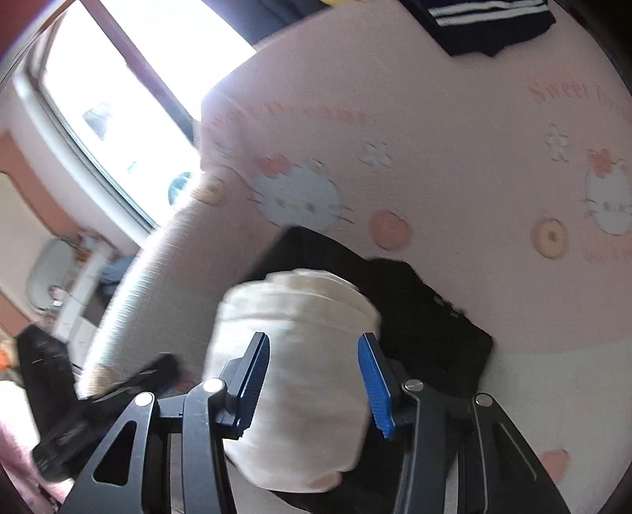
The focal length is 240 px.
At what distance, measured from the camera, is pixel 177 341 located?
29.1cm

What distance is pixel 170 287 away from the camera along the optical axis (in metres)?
0.291

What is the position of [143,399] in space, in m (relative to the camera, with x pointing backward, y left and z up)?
(-0.060, 0.060, -0.044)

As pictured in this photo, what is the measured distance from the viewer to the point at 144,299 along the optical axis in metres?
0.262

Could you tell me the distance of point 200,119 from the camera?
0.350 metres

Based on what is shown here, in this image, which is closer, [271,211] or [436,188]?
[436,188]

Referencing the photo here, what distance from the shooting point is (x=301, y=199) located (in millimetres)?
403

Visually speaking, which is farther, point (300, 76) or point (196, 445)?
point (300, 76)

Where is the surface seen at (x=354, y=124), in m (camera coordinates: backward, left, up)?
(-0.309, -0.054, 0.211)

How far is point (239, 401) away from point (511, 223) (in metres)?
0.349

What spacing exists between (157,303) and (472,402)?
0.338 meters

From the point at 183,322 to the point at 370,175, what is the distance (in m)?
0.343

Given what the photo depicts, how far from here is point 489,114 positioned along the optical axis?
8.36 inches

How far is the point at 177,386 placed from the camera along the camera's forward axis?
0.125 m

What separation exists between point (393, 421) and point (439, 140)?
0.333m

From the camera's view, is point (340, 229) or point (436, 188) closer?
point (436, 188)

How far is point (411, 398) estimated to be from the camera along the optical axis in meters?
0.070

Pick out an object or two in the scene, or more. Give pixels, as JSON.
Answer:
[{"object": "window", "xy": [119, 99]}]
